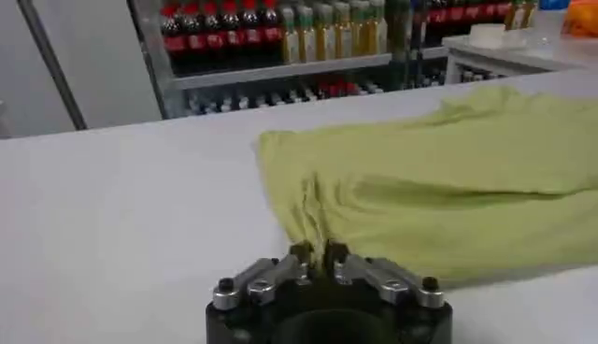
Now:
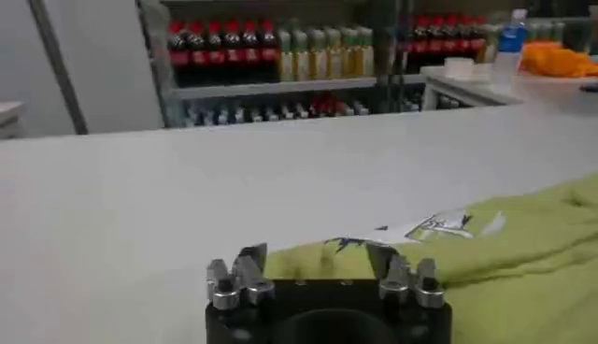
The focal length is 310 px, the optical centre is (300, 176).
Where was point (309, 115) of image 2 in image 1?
[319, 99]
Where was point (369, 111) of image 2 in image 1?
[384, 91]
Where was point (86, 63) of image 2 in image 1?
[80, 57]
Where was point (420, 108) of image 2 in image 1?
[441, 84]
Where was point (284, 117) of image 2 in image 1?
[292, 102]
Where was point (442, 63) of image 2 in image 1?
[467, 31]
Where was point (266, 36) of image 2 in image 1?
[268, 14]
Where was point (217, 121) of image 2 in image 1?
[220, 110]
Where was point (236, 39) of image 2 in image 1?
[236, 19]
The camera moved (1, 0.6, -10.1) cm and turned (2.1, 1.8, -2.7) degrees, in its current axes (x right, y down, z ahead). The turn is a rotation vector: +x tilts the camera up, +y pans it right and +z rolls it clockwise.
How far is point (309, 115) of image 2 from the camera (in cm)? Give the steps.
Same point in image 1: (319, 99)
Lens distortion: small
Corrected for the turn = (319, 99) rotated by (-2.1, -1.8, 2.7) degrees = (312, 112)
Parallax in x = 312 - 309 = 3 px, too small to triangulate
Depth ≈ 145.7 cm
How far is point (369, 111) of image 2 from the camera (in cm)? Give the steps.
Same point in image 1: (384, 91)
Lens distortion: small
Corrected for the turn = (384, 91) rotated by (-2.1, -1.8, 2.7) degrees = (376, 107)
Parallax in x = 376 - 369 = 7 px, too small to triangulate
Depth ≈ 152.7 cm
